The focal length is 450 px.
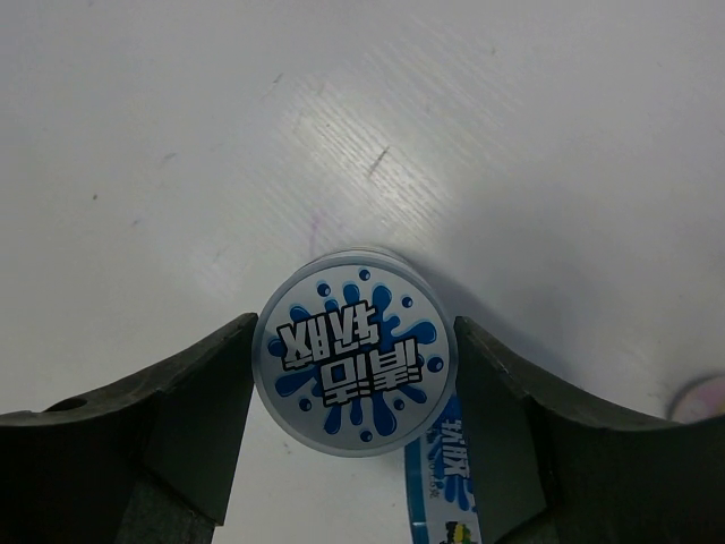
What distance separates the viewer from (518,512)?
0.079 m

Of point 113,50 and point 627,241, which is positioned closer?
point 627,241

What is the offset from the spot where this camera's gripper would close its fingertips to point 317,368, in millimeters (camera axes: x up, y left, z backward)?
(-11, 11, 13)

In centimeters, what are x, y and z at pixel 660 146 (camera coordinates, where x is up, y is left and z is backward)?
(5.1, -12.2, -18.5)

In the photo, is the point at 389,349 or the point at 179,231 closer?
the point at 389,349

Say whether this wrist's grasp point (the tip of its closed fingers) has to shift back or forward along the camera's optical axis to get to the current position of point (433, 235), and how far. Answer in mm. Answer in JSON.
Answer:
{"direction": "forward", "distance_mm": 56}

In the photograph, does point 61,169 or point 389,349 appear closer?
point 389,349

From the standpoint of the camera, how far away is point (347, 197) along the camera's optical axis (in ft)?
0.691

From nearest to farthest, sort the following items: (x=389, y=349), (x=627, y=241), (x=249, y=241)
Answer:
(x=389, y=349)
(x=627, y=241)
(x=249, y=241)

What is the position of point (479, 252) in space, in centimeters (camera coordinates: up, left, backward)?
(0.8, -4.9, -20.2)

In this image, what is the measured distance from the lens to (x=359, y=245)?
0.212 m

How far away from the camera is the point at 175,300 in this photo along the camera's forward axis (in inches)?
9.13

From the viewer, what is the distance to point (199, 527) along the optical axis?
0.097 m

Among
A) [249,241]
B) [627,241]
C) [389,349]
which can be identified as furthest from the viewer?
[249,241]

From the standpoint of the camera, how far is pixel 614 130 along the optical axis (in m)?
0.188

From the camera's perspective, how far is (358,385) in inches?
5.37

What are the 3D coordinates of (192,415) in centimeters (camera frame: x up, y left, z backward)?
(-3.1, 3.8, -9.2)

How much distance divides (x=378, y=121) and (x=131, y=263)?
5.87 inches

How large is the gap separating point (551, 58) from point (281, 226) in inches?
5.63

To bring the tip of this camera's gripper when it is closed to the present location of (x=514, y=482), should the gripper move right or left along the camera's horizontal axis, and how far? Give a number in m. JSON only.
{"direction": "right", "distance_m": 0.032}

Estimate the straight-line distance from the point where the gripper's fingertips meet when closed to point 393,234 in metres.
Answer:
0.071

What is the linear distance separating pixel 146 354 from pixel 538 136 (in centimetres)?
22.5

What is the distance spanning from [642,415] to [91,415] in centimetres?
8.8

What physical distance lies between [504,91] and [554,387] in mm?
149

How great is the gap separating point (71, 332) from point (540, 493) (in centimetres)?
26.3

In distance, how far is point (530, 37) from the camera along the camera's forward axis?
0.191 metres

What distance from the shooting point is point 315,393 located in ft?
0.448
